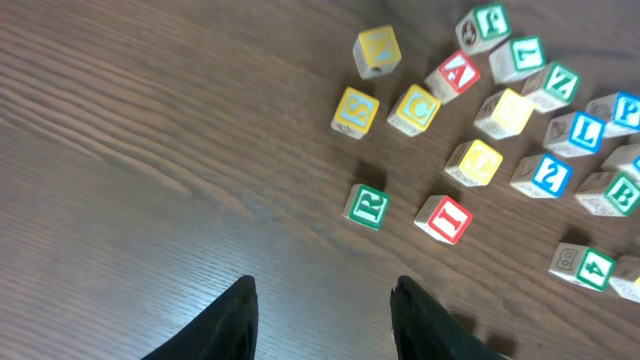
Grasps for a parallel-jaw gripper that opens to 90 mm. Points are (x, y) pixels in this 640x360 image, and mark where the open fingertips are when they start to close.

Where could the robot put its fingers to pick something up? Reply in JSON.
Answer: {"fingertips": [[336, 195], [389, 216]]}

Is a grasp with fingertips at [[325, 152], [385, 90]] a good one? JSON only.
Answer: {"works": true}

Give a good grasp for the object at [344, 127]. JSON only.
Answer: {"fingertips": [[325, 104], [378, 129]]}

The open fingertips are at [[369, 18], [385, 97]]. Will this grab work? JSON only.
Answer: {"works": true}

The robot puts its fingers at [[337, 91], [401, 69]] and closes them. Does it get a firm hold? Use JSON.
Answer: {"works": false, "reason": "blocked"}

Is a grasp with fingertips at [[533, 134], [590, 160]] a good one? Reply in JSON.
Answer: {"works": true}

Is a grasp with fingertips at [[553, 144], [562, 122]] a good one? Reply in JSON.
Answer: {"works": false, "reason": "too_narrow"}

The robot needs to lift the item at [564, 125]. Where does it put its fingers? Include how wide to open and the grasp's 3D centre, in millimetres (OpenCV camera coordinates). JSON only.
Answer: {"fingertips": [[548, 155], [567, 111]], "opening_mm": 47, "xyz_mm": [223, -45, 305]}

